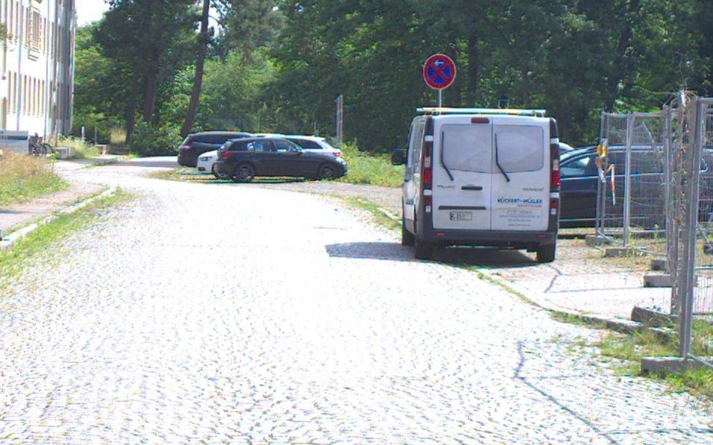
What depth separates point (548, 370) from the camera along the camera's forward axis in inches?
709

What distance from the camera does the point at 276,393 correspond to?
15277 mm

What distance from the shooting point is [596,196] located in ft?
136

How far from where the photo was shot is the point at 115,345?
18704 mm

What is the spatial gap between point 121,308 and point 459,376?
20.4 feet

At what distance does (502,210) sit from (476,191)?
0.43m

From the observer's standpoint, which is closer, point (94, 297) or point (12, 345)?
point (12, 345)

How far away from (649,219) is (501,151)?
3107 mm

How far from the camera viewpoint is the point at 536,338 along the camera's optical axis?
20792 millimetres

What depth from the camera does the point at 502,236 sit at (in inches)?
1324

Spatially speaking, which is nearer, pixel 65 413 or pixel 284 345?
pixel 65 413

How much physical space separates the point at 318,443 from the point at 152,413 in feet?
5.37

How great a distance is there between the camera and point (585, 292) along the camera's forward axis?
90.4 feet

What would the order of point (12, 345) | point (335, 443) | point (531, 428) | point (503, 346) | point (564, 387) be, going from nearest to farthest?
1. point (335, 443)
2. point (531, 428)
3. point (564, 387)
4. point (12, 345)
5. point (503, 346)

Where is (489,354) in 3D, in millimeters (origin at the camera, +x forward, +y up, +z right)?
(19036, -962, 970)

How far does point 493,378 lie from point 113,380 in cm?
263

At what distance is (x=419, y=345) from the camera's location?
1948cm

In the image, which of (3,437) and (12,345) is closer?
(3,437)

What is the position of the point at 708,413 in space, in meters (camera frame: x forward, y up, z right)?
(15.60, -1.13, 2.10)

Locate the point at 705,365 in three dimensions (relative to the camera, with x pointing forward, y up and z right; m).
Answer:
(18.46, -1.01, 2.47)

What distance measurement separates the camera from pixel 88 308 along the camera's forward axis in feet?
73.7

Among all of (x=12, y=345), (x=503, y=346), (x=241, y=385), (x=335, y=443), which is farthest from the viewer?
(x=503, y=346)

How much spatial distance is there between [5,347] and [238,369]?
2.22 meters
